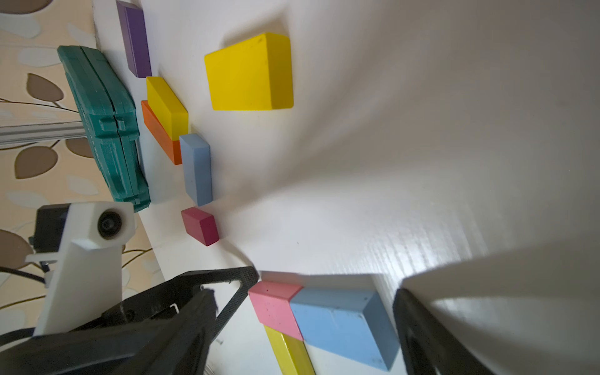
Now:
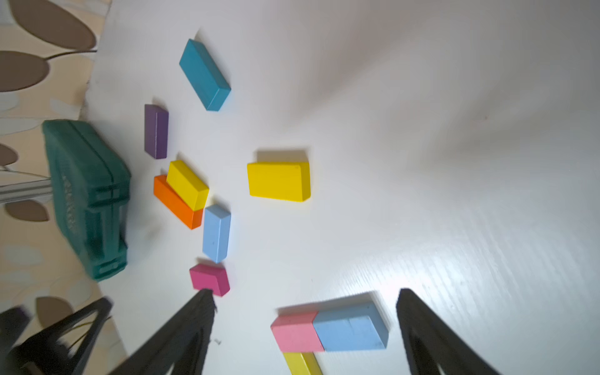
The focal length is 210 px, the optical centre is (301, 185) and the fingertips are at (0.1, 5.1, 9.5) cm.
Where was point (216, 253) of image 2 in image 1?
[195, 194]
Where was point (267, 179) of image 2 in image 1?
[227, 75]
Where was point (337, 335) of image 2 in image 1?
[320, 327]
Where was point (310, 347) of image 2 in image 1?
[290, 330]
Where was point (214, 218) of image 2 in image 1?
[188, 149]
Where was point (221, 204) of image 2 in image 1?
[199, 132]
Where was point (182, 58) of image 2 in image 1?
out of view
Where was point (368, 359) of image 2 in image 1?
[366, 367]
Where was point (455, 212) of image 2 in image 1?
out of view
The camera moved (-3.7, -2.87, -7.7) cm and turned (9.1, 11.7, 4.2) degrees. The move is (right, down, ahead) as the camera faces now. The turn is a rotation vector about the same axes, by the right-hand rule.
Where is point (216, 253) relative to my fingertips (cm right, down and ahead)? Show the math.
Match in image 1: (195, 194)
Lens distortion: small
Corrected for the turn = (195, 194) rotated by (-9.1, -11.7, -4.2) degrees = (133, 243)
Disparity in x = 133 - 216 = -83 px
Pixels from centre = 133 - 301 = -168 px
Depth = (focal length * move right - pixels from centre * move ahead) / disparity = (210 * (-3.7) - (-168) * (-7.7)) / (-83) = (-777 - 1293.6) / (-83) = -2070.6 / (-83) = 24.9 cm
Right of the camera ≈ -10.1 cm
Down from the camera ≈ 7.5 cm
From the fingertips = (right, down, depth) - fingertips = (-10.1, 7.5, 24.9) - (0.1, 5.1, 9.5) = (-10.2, 2.4, 15.4) cm
Between the fingers? no
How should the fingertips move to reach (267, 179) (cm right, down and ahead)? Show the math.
Match in image 1: (227, 75)
Lens distortion: small
Corrected for the turn = (227, 75) rotated by (-9.1, -11.7, -4.2) degrees = (174, 113)
Disparity in x = 174 - 267 = -93 px
Pixels from centre = 174 - 301 = -127 px
Depth = (focal length * move right - pixels from centre * move ahead) / disparity = (210 * (-3.7) - (-127) * (-7.7)) / (-93) = (-777 - 977.9) / (-93) = -1754.9 / (-93) = 18.9 cm
Right of the camera = (x - centre x) * depth / focal length = (267 - 301) * 18.9 / 210 = -3.1 cm
Down from the camera = (y - centre y) * depth / focal length = (179 - 185) * 18.9 / 210 = -0.5 cm
From the fingertips = (right, down, depth) - fingertips = (-3.1, -0.5, 18.9) - (0.1, 5.1, 9.5) = (-3.2, -5.6, 9.4) cm
Between the fingers? no
